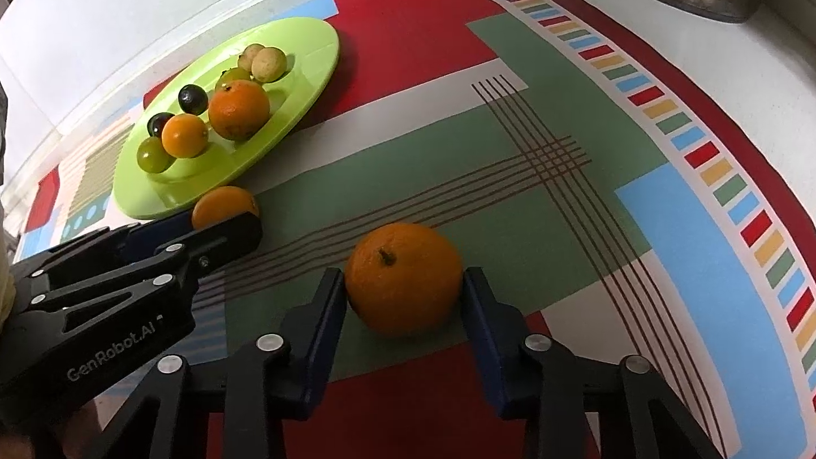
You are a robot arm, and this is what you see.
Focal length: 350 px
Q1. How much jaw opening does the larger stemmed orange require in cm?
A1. Best guess: 3.8 cm.

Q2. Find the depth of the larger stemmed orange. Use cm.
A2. Close to 10.1 cm.

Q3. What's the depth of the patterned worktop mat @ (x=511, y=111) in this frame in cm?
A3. The depth is 17.6 cm.

